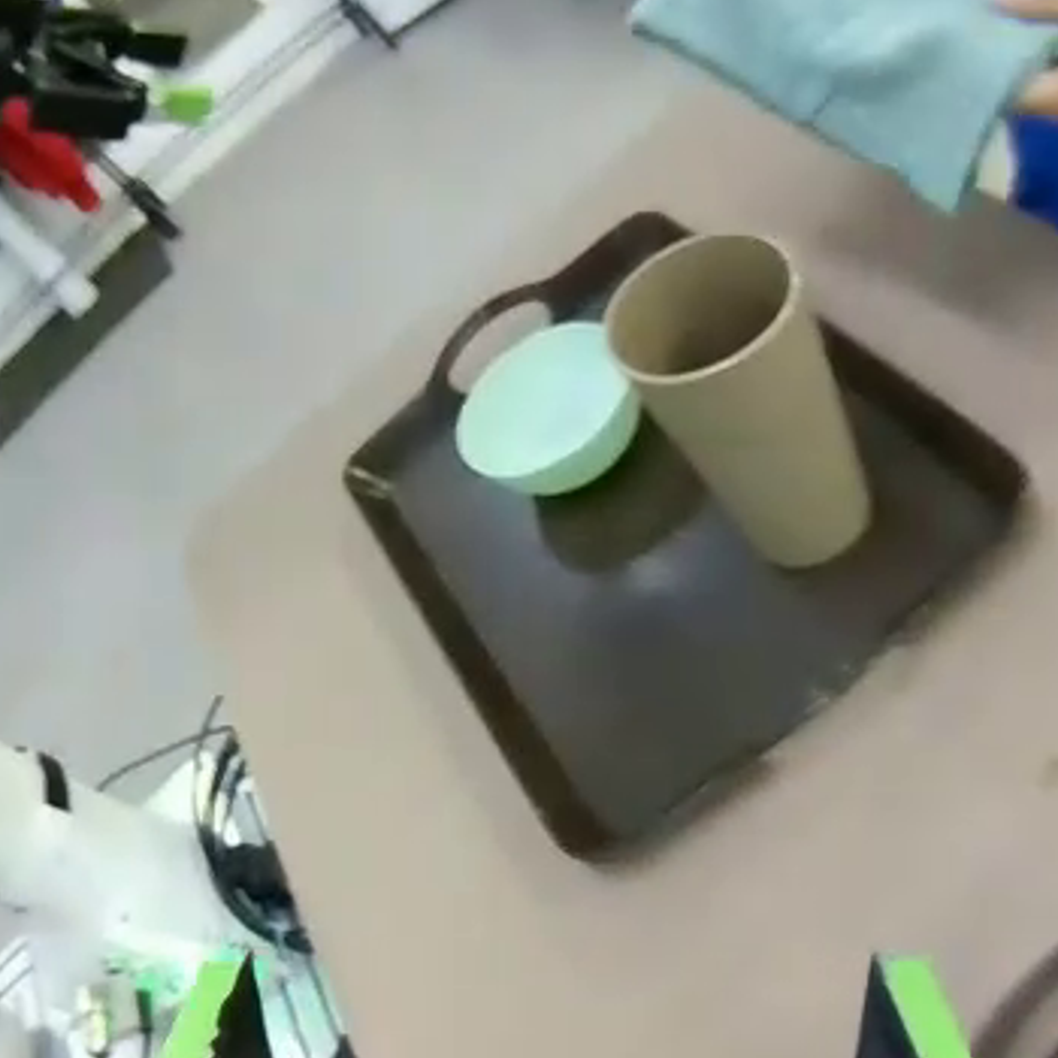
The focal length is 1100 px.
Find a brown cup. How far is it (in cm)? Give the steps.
Position in the image: (711, 327)
Endpoints: (674, 440), (826, 364)
Apparent size = sqrt((826 - 674)^2 + (440 - 364)^2) = 170 px
Real size ≈ 7.2 cm
Depth = focal length * real size / apparent size = 1100 * 7.2 / 170 = 46.6 cm
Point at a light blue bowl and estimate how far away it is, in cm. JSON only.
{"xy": [551, 412], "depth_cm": 63.0}
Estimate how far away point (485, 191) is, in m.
2.514
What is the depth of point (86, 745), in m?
2.292
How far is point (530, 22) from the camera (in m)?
2.888
